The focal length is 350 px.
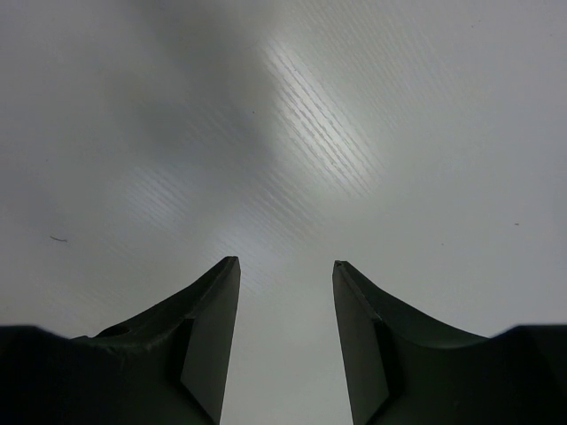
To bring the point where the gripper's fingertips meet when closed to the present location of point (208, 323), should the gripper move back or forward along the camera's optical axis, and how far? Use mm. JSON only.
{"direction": "back", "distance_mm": 54}

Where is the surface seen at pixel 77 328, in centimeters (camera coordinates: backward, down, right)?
(-26.7, 8.6, -16.5)

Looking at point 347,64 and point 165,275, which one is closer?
point 347,64

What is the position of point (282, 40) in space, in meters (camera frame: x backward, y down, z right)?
(-0.203, -0.103, -0.005)

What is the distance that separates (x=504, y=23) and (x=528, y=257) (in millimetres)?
193

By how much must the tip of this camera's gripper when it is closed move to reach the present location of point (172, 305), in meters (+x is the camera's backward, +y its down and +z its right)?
(0.057, 0.002, -0.028)

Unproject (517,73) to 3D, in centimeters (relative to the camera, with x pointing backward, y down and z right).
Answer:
(-23.0, -9.6, 15.2)

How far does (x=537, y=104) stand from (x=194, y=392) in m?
0.280

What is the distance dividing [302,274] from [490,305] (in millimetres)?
184

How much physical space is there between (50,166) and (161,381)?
208 mm

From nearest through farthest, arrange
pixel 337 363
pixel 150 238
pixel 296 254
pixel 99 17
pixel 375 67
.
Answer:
pixel 99 17 → pixel 375 67 → pixel 150 238 → pixel 296 254 → pixel 337 363

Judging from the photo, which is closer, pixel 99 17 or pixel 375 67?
pixel 99 17

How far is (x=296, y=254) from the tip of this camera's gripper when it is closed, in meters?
0.118

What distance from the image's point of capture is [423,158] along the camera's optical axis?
0.247 m

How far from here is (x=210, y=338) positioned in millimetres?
96

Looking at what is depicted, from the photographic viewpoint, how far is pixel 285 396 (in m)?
0.332

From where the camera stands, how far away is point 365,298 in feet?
0.316

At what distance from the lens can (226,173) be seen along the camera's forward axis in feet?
0.761

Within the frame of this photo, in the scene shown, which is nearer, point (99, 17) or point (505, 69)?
point (99, 17)

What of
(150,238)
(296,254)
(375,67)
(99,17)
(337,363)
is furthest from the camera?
(337,363)

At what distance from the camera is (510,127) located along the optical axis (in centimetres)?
24.6

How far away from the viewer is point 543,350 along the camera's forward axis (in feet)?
0.108

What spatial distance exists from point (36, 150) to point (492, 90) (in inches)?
11.62

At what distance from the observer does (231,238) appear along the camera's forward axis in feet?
0.830

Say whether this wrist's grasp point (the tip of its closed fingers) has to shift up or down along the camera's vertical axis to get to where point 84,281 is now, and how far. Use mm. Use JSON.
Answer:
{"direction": "down", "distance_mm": 25}

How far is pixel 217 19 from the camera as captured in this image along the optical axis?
7.63 inches

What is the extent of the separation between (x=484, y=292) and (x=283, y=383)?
202 mm
